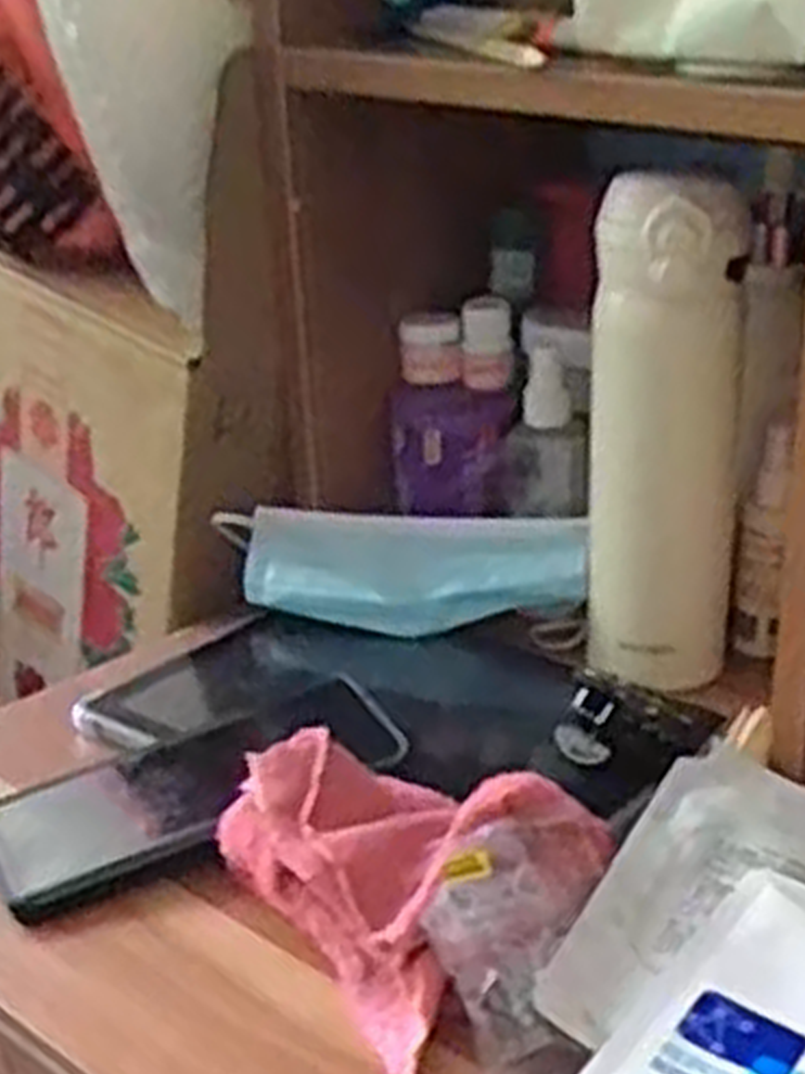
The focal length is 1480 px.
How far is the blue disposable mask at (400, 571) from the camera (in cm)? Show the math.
Edge pixels: (212, 525), (588, 540)
Real size ≈ 18.3 cm
Size in pixels = √((588 - 212)² + (540 - 525)²) = 376 px
Distance = focal length · real size / size in pixels = 1480 · 18.3 / 376 = 72.0 cm
